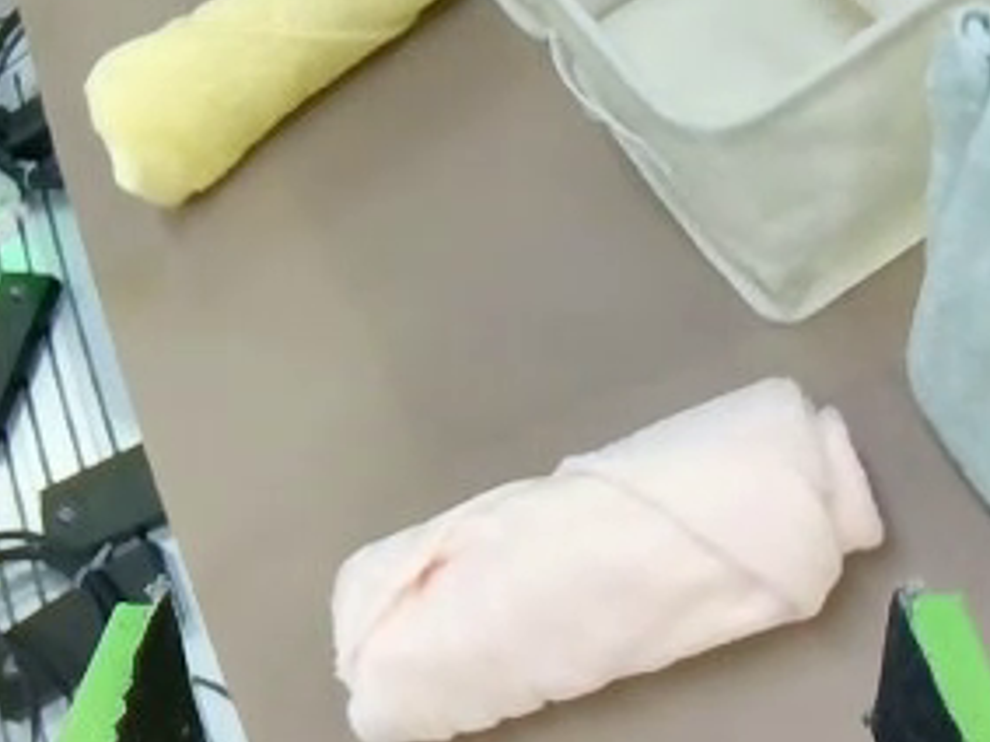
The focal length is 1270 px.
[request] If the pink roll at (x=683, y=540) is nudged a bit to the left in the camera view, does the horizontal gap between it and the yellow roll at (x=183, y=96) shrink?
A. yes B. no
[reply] A
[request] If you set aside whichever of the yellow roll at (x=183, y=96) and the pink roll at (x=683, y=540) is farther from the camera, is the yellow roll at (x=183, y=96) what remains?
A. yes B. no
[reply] B
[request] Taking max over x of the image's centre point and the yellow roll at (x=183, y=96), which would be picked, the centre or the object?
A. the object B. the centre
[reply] B
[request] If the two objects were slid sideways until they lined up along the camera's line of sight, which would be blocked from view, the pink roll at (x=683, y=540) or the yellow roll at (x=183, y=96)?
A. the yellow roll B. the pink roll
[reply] A
